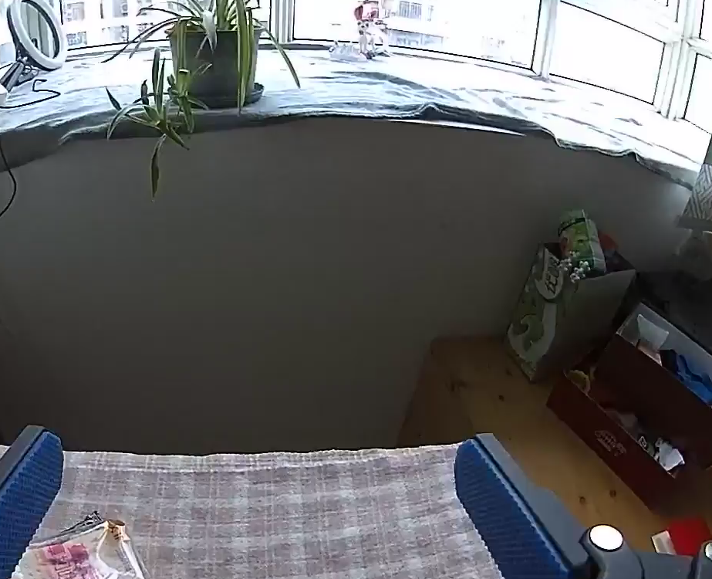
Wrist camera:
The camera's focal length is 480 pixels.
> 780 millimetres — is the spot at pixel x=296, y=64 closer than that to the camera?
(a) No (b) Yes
(a) No
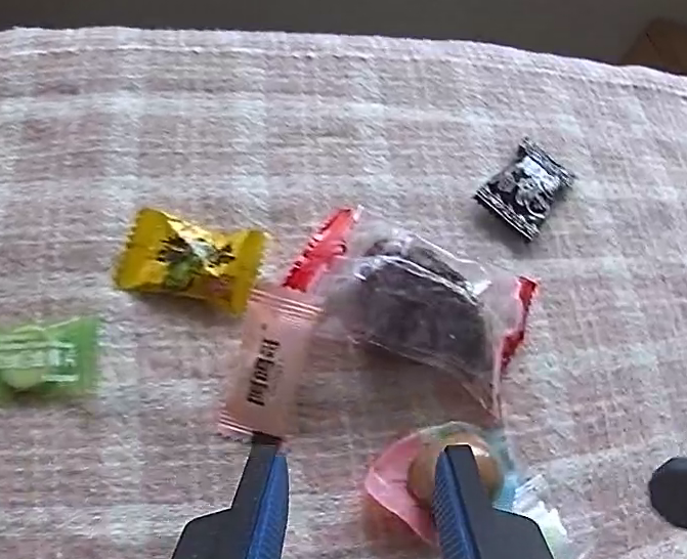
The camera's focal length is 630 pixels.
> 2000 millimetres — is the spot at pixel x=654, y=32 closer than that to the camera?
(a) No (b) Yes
(b) Yes
